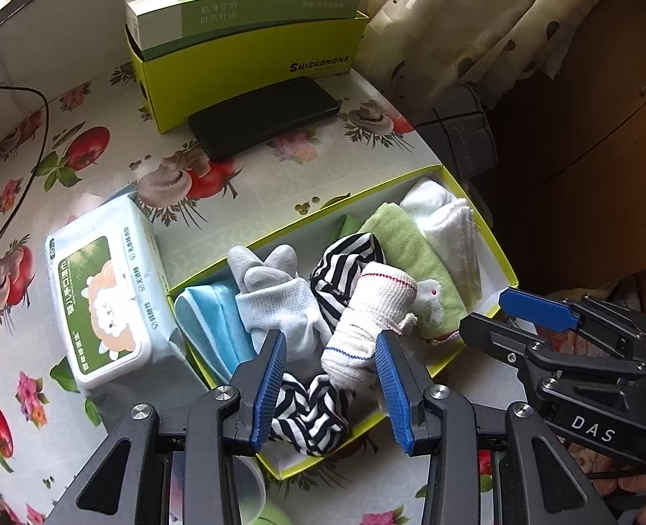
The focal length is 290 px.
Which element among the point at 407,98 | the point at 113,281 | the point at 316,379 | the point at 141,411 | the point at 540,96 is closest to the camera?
the point at 141,411

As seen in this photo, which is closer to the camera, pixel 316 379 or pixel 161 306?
pixel 161 306

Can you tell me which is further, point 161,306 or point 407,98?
point 407,98

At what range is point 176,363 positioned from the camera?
0.480 ft

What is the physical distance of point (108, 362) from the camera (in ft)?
0.41

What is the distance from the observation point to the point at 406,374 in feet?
0.29

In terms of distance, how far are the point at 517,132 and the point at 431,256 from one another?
2.659 ft

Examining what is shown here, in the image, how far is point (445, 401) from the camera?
0.236 ft

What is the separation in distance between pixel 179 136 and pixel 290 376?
261mm

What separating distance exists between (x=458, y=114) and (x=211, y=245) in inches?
25.16

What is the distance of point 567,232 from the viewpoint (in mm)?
667

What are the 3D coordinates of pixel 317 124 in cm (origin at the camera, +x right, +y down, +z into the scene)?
(-0.7, -15.7, 29.8)

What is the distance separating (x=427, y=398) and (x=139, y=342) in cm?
14.8

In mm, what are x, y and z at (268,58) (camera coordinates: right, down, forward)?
(-61, -225, 253)

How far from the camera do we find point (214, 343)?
0.562 feet

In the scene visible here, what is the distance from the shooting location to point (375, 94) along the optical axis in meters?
0.34

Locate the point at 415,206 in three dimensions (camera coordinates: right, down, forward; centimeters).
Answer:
(8.5, -5.2, 25.0)

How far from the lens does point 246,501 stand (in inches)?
4.89

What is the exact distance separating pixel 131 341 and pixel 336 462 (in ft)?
0.59

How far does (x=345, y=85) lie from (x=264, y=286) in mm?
310

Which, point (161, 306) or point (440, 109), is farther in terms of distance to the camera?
point (440, 109)

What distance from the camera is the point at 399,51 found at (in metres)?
0.32

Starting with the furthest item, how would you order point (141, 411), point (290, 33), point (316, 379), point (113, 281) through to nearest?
point (290, 33)
point (316, 379)
point (113, 281)
point (141, 411)
